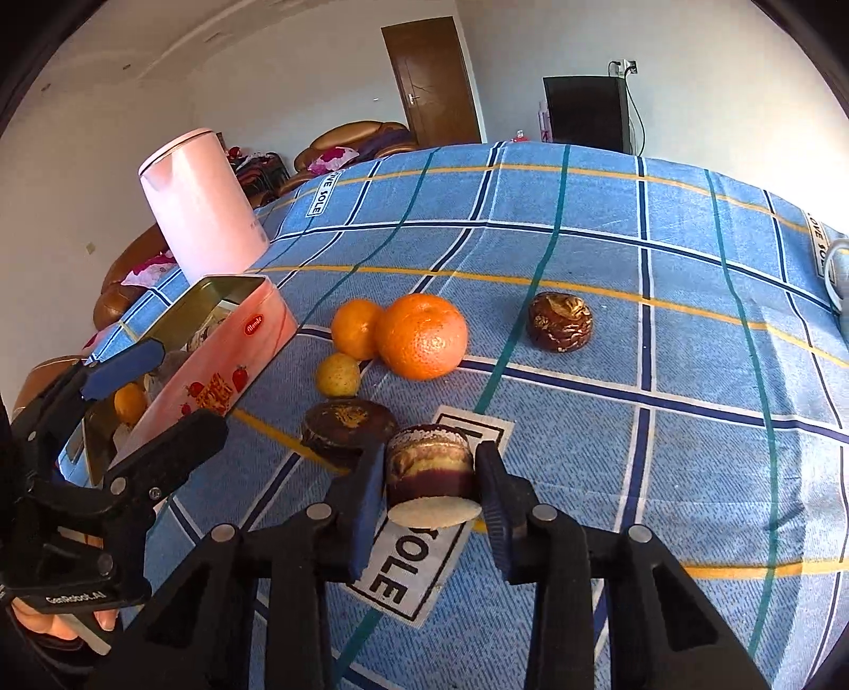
Hey, the place where the round dark purple-brown fruit located at 337,430 is: how would the orange located at 423,334 have to move to get there, in the camera's left/right, up/down and forward/back? I need it in centimeters. Count left and up and forward as positive. +3.5, -4.2, -2.1
From the camera's view, to reach the round dark purple-brown fruit located at 337,430, which way must the blue plaid cloth located at 696,417 travel horizontally? left
Based on the image, is the orange located at 423,334 more than 2 cm across? Yes
